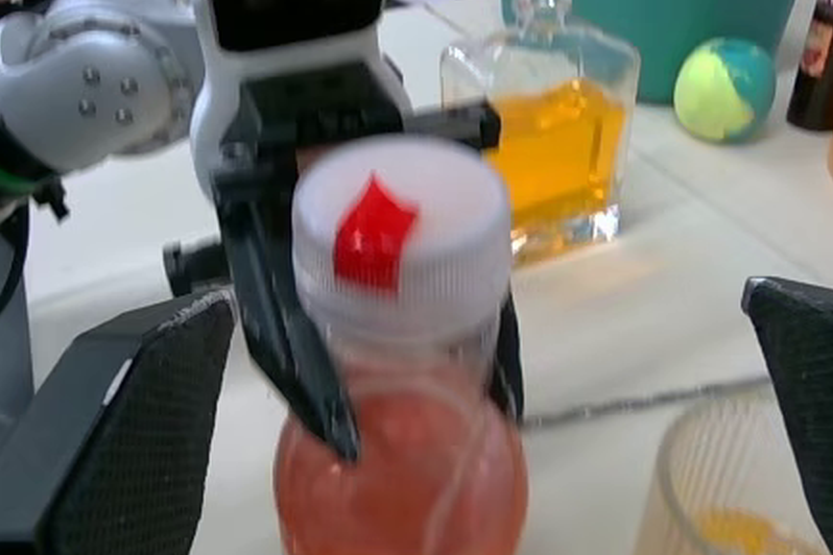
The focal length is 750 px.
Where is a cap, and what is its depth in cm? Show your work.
Position in the image: (404, 217)
Edges: (294, 239), (509, 239)
Apparent span = 509 - 294 = 215 px
True span: about 3.3 cm
Distance = focal length * true span / apparent span = 750 * 3.3 / 215 = 11.5 cm
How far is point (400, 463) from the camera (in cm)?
14.0
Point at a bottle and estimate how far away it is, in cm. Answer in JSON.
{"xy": [557, 77], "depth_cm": 36.9}
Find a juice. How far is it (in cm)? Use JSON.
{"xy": [557, 156], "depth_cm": 38.7}
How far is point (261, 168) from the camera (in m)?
0.18
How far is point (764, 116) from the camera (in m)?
0.50
